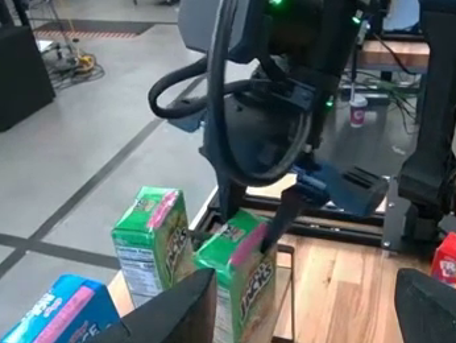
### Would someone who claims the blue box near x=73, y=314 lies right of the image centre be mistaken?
yes

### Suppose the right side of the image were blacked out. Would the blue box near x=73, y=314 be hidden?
no

